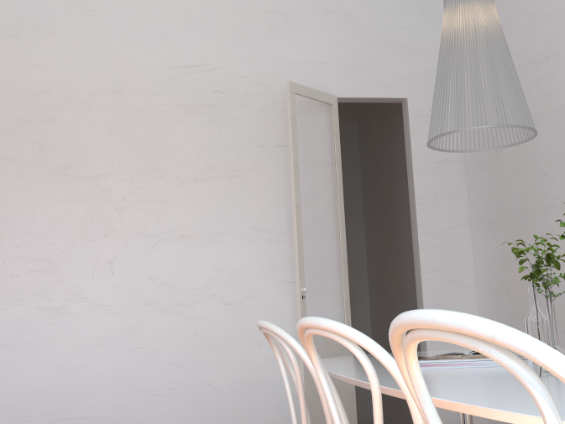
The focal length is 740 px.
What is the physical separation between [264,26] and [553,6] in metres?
1.66

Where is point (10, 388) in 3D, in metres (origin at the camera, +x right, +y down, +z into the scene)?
(-1.39, 0.90, 3.85)

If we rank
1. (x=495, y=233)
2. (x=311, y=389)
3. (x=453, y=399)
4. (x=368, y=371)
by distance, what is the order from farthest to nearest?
(x=495, y=233)
(x=311, y=389)
(x=368, y=371)
(x=453, y=399)

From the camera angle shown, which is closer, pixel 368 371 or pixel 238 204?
pixel 368 371

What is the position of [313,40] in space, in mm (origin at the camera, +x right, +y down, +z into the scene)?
(185, -1022, 4418)

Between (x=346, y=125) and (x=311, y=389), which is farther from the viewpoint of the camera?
(x=346, y=125)

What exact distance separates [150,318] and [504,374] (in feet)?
8.69

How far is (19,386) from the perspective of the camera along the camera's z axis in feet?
12.7

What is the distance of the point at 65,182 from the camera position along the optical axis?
4049 millimetres

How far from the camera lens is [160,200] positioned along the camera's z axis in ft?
13.5

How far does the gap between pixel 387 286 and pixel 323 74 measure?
222 cm

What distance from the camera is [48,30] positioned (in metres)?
4.15

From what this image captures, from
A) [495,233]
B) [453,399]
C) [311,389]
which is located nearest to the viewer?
[453,399]

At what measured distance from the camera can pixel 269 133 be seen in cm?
429

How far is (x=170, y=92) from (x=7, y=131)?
90cm

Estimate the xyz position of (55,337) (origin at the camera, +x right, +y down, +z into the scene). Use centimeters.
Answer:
(-119, 66, 392)

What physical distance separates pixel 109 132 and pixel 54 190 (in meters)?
0.43

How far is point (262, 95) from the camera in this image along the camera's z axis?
4312 millimetres

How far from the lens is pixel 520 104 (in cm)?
194

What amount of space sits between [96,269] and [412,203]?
1.86 meters

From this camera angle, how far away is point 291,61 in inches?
172

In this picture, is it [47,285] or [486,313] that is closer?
[47,285]

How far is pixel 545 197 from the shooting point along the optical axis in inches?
141
